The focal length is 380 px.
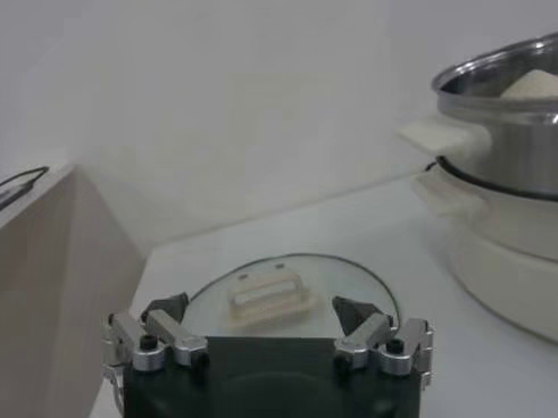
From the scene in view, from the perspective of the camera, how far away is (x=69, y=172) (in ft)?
1.996

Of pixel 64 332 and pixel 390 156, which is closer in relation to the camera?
pixel 390 156

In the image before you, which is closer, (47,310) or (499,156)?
(499,156)

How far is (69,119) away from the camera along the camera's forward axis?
59.0 centimetres

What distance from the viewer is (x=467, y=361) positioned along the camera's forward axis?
0.347 meters

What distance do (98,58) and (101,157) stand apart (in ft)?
0.527

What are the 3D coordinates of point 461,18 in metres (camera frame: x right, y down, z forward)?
(0.282, -0.295, 0.602)

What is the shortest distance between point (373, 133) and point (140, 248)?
0.480 metres

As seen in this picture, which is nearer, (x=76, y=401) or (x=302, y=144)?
(x=302, y=144)

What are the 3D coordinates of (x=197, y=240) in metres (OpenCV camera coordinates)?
(-0.152, 0.058, 0.680)

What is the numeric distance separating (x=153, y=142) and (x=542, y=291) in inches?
21.82

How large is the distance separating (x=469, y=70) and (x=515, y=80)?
58 millimetres

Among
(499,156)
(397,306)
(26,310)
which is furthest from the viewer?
(26,310)

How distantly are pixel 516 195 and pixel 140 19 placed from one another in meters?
0.536

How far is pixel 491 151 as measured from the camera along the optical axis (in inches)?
11.84

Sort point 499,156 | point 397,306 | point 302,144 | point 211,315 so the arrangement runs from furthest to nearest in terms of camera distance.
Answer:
point 302,144, point 211,315, point 397,306, point 499,156

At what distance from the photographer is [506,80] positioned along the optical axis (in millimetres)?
431

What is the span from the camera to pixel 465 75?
1.363ft

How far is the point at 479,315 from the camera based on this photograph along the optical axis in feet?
1.276

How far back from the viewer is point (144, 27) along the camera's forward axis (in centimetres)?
54.9

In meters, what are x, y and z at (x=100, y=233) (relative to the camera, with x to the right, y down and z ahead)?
(-0.339, 0.046, 0.681)

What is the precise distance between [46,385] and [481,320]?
2.984 feet

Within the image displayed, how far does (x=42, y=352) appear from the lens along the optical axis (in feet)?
2.552
